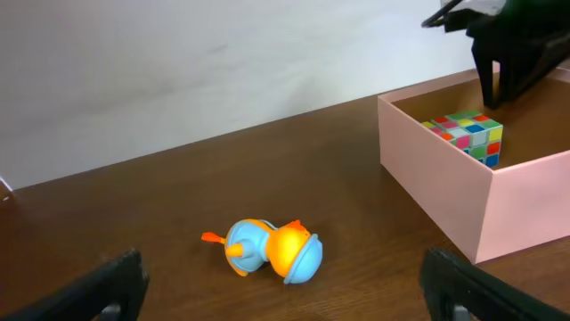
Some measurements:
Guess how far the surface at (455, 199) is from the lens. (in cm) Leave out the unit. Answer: 26
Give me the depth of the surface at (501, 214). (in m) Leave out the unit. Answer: 0.22
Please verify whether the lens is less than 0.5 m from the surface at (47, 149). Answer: no
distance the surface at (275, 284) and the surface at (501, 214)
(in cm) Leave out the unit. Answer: 21
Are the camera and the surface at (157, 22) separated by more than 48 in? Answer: no
